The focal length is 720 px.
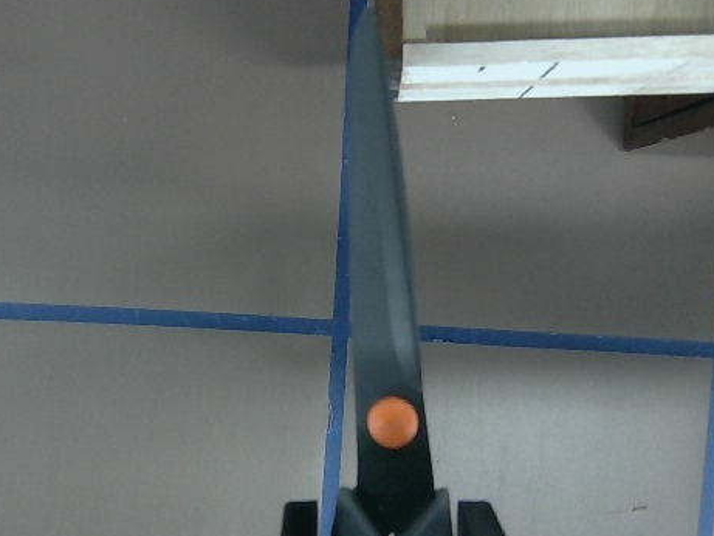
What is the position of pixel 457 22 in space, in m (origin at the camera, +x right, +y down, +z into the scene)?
(0.043, -0.106, 0.314)

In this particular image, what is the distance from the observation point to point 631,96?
43.0cm

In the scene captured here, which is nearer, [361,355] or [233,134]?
[361,355]

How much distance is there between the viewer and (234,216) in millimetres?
425

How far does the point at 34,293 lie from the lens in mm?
418

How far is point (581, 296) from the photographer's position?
44.3cm

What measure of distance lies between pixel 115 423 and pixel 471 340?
221 millimetres

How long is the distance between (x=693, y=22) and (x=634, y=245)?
6.39 inches

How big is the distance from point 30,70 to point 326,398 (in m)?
0.26

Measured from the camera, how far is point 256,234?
0.43m

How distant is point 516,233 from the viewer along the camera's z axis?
17.26 inches

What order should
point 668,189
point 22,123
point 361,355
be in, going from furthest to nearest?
point 668,189
point 22,123
point 361,355

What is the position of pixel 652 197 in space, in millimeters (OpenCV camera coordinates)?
(180, -43, 444)

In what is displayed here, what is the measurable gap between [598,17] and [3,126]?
0.33 metres

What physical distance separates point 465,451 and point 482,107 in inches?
8.25

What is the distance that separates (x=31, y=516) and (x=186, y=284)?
0.17 metres

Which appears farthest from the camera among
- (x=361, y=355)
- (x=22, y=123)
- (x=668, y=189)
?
(x=668, y=189)

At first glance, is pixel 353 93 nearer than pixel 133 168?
Yes

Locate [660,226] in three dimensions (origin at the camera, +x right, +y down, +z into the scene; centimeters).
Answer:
(18.5, -2.5, 44.5)

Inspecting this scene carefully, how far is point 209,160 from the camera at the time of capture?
1.386ft

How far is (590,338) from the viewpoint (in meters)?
0.45

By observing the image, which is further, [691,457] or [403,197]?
[691,457]

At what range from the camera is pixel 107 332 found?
42.2cm
